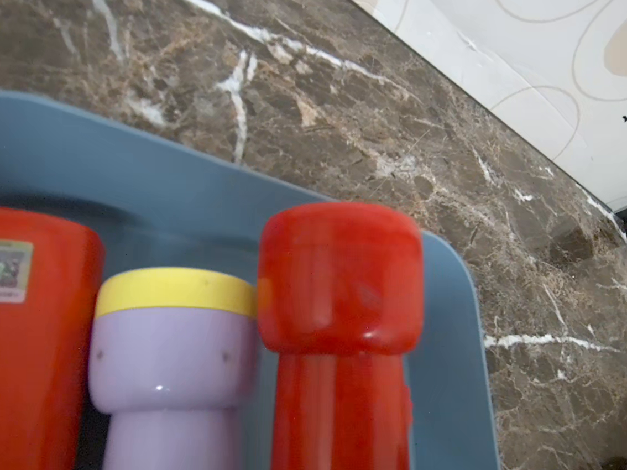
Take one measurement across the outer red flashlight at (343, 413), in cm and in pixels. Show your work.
True size ≈ 3.2 cm
Edge pixels: (274, 413), (411, 413)
Size in pixels = 411 - 274 = 137 px
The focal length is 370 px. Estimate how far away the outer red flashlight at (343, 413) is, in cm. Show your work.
Distance = focal length × true size / size in pixels = 370 × 3.2 / 137 = 8.6 cm
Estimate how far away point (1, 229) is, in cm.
9.0
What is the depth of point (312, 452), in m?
0.080
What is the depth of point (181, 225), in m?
0.137
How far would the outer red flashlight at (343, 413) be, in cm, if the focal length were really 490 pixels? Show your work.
Distance = focal length × true size / size in pixels = 490 × 3.2 / 137 = 11.4 cm
